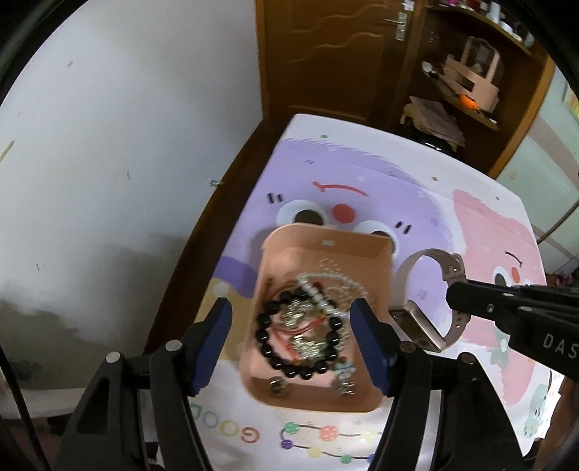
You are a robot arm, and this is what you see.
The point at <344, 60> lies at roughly 90.5 cm from the camera.
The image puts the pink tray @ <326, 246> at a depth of 25.0 cm.
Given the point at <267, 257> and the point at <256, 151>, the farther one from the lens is the point at <256, 151>.
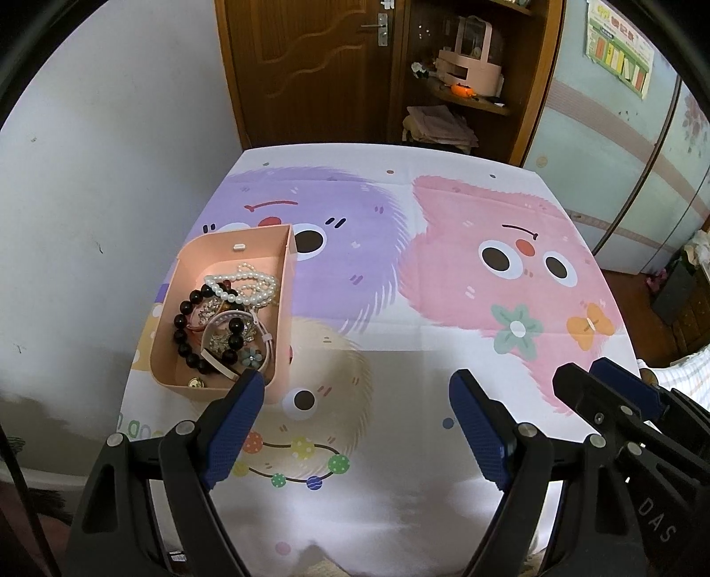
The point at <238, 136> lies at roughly 126.0 cm from the camera.
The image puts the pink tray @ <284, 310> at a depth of 23.3 cm.
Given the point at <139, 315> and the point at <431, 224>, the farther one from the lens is the point at <139, 315>.
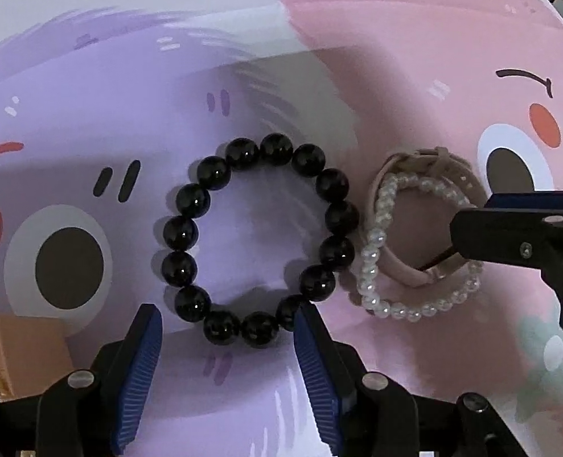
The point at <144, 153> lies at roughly 15.9 cm from the camera.
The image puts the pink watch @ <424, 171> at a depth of 15.8 cm.
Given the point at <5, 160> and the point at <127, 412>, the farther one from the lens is the point at <5, 160>.
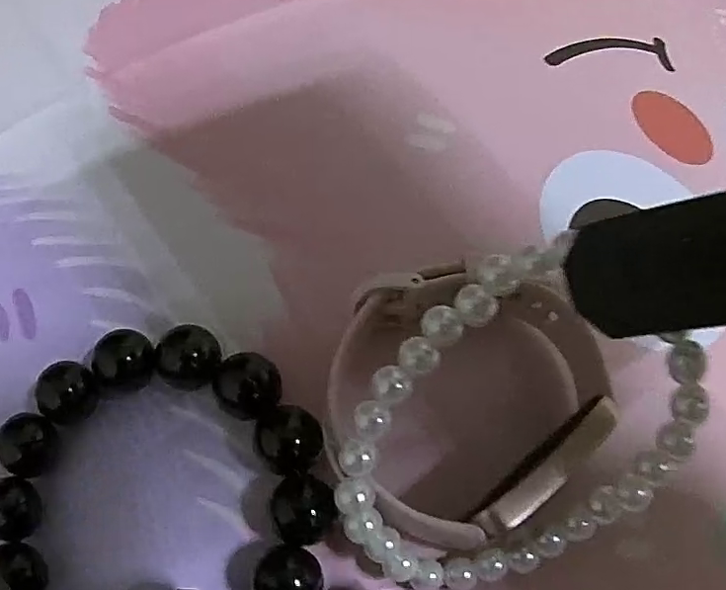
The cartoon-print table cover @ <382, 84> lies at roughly 18.6 cm from the camera.
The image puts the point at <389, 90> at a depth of 18.5 cm.
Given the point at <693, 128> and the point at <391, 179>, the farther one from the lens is the point at <693, 128>.
